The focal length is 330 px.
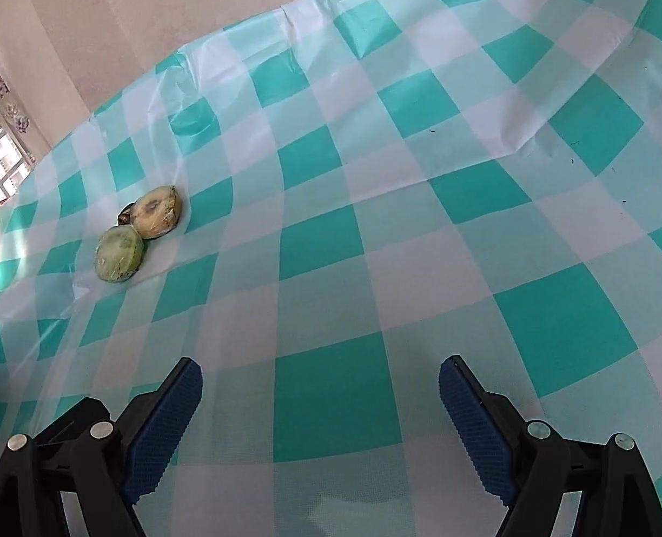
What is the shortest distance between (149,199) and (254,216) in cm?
15.1

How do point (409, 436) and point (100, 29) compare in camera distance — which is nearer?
point (409, 436)

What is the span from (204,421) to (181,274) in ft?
0.47

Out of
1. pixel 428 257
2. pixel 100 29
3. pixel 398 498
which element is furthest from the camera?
pixel 100 29

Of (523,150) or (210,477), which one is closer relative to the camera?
(210,477)

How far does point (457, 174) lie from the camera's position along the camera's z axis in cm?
22.2

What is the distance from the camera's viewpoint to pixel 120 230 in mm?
293

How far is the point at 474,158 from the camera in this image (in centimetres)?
22.5

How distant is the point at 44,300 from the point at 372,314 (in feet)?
1.26

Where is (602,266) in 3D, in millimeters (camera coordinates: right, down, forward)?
(141, -2, 131)

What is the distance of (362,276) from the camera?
187 mm

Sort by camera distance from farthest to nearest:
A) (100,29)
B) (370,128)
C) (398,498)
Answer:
1. (100,29)
2. (370,128)
3. (398,498)

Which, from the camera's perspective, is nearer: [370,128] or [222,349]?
[222,349]

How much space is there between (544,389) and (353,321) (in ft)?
0.32

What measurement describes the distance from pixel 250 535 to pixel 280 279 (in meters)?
0.15

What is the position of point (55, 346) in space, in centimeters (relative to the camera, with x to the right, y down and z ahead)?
(-31.0, 8.7, 27.2)

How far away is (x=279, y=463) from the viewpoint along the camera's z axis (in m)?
0.13

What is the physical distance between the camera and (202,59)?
301 millimetres

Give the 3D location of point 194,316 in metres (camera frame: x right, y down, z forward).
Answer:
(-0.094, 0.033, 0.216)

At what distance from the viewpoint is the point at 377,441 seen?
0.12 meters

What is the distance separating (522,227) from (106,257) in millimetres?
359

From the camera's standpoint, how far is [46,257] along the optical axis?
0.31 metres

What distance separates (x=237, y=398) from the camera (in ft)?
0.52
